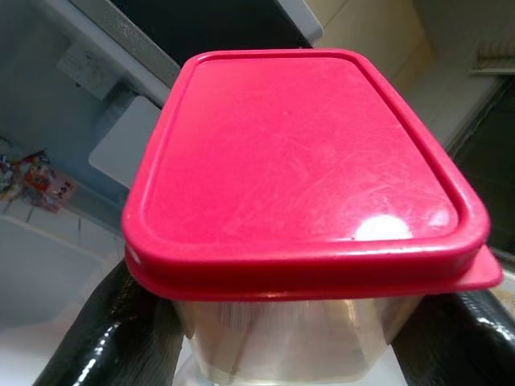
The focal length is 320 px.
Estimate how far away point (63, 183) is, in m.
0.426
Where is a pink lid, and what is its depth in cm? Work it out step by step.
Pixel: (306, 169)
Edges: (136, 178), (457, 170)
Size in pixels = √((457 - 136)² + (178 - 170)²) = 321 px
True size ≈ 5.9 cm
Depth = focal length × true size / size in pixels = 320 × 5.9 / 321 = 5.9 cm
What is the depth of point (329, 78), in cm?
8.2
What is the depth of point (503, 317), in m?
0.058
